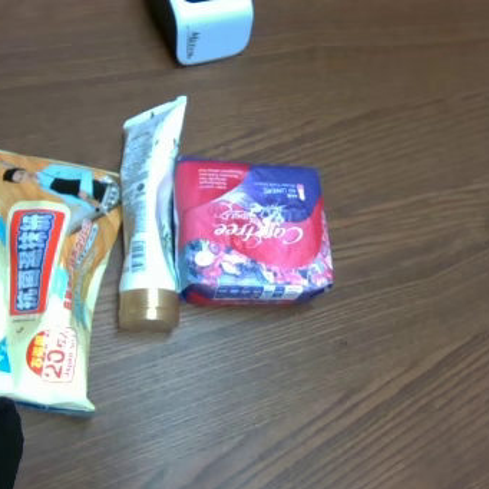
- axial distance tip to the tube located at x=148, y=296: 23.8 centimetres
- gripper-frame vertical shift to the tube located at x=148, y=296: down by 11.1 centimetres
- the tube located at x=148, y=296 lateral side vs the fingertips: left
